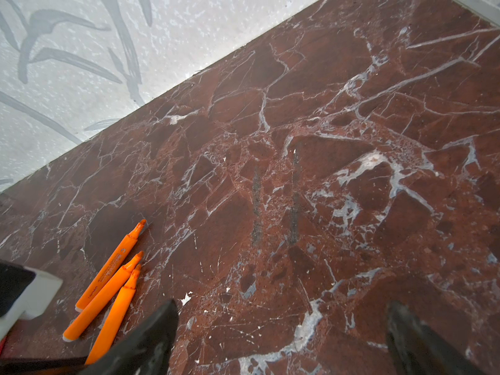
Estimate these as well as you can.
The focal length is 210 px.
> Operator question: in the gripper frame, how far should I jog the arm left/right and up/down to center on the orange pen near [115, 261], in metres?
0.210 metres to the left, 0.113 metres down
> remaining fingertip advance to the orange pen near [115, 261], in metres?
0.146 metres
